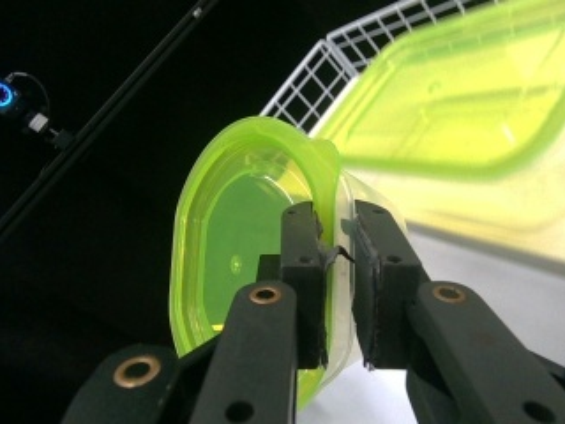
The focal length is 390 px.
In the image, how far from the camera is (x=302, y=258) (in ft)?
0.29

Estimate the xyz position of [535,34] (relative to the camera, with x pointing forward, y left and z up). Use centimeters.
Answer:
(16.5, -11.3, 7.9)

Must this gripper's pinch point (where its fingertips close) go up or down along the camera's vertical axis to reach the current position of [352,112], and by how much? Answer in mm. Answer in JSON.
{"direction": "up", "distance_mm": 70}

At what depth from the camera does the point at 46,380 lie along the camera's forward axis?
1133 mm

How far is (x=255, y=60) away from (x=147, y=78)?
0.35 m

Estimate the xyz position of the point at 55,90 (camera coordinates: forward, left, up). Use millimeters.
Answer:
(1020, 590, 315)

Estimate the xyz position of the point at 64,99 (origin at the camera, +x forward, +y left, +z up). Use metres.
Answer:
(1.031, 0.573, 0.296)

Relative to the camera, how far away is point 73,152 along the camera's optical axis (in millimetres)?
1037

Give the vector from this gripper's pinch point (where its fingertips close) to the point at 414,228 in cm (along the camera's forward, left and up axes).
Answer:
(10.0, -6.0, -0.3)

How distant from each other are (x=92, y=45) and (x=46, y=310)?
74.0cm

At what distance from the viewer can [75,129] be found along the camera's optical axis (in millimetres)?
1054

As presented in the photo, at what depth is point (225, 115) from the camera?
4.091 feet

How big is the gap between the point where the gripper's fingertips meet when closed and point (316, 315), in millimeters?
32

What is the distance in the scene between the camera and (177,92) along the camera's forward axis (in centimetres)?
115.6

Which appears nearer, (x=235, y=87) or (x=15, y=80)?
(x=15, y=80)

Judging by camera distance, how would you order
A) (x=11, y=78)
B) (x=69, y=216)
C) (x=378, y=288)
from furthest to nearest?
1. (x=69, y=216)
2. (x=11, y=78)
3. (x=378, y=288)

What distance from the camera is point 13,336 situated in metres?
1.07

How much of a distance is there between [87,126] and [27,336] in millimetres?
606

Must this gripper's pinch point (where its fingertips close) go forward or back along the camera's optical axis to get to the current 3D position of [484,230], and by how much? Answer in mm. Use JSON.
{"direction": "forward", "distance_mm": 57}

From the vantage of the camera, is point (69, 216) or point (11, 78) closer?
point (11, 78)

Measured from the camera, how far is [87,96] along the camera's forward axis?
1.05 m

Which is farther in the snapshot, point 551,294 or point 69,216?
point 69,216

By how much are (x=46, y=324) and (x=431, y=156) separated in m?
1.25

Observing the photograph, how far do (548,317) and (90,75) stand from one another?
1135 millimetres

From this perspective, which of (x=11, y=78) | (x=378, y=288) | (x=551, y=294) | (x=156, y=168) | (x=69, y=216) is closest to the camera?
(x=378, y=288)

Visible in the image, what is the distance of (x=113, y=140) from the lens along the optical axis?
109.8cm

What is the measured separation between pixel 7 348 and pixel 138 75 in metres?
0.83
